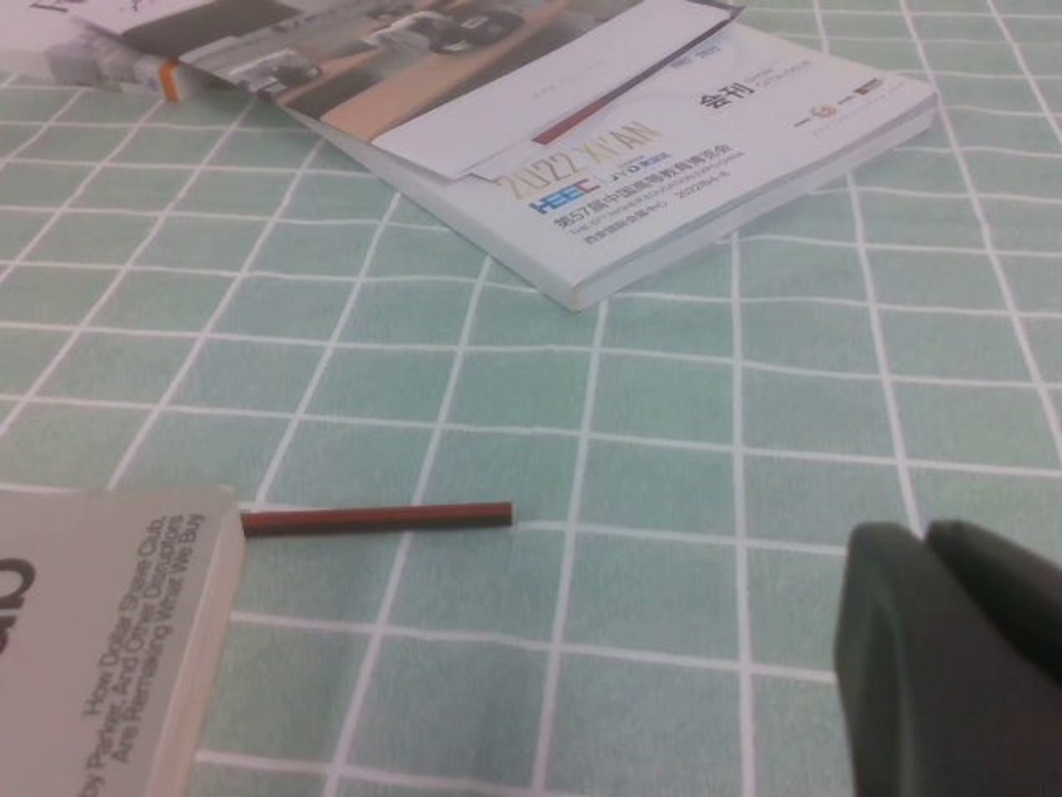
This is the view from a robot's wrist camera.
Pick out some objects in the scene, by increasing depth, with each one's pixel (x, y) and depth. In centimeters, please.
1. white book: [115, 606], 24.7 cm
2. brown stick: [482, 515], 28.8 cm
3. white book: [744, 123], 43.3 cm
4. brochure with car picture: [443, 87], 46.4 cm
5. white book: [38, 39], 54.0 cm

